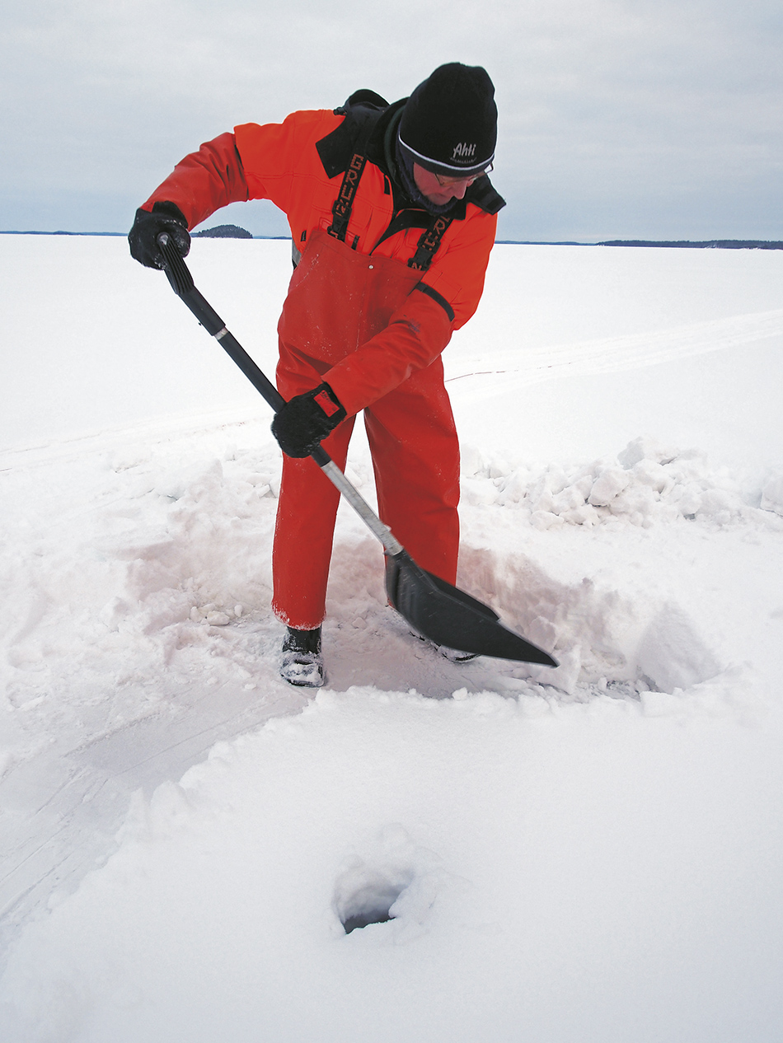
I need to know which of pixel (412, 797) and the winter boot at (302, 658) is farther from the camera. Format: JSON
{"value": "winter boot at (302, 658)"}
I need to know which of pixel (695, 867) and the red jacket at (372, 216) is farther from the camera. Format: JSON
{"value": "red jacket at (372, 216)"}
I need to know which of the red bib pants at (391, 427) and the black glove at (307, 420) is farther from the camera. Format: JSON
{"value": "red bib pants"}
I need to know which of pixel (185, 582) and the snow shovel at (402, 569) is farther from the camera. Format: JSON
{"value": "pixel (185, 582)"}
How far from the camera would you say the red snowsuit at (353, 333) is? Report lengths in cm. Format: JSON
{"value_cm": 175.4}
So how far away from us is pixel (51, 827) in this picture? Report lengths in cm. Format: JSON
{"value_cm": 150.0}
